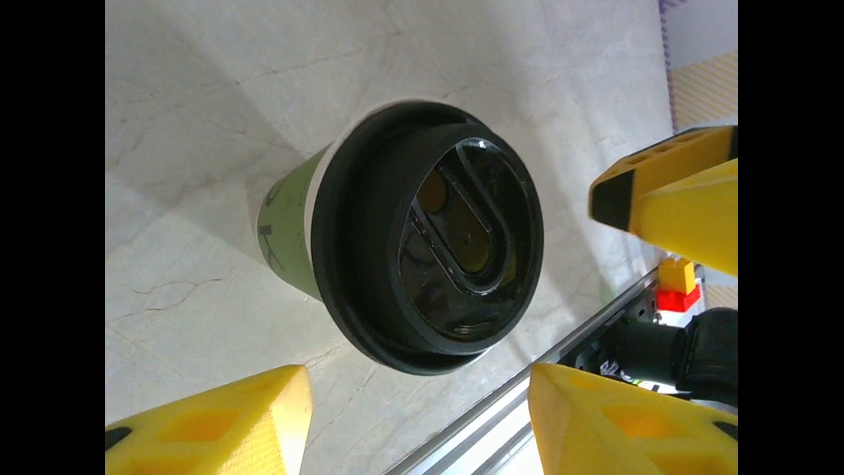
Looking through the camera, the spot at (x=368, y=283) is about 0.108 m away.
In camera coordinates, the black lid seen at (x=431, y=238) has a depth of 0.115 m.
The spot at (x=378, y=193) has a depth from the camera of 0.108 m.
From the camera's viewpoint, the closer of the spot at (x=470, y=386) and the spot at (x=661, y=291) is the spot at (x=470, y=386).
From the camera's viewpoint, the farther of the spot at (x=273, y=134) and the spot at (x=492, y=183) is the spot at (x=273, y=134).
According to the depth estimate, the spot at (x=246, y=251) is 0.200 m from the camera.
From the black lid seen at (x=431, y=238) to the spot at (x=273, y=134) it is 0.137 m.
